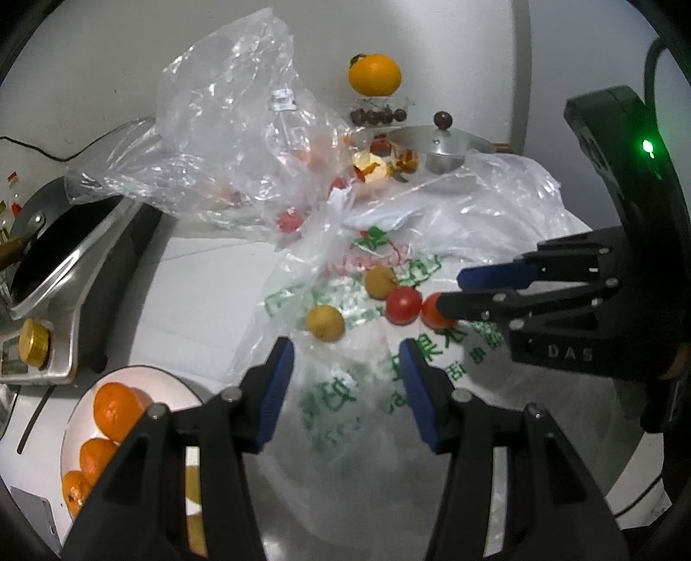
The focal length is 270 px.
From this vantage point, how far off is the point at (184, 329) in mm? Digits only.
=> 207
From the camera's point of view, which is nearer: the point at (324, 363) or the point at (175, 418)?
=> point at (175, 418)
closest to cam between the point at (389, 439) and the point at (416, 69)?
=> point at (389, 439)
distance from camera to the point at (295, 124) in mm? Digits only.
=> 260
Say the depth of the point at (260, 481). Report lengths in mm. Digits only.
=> 116
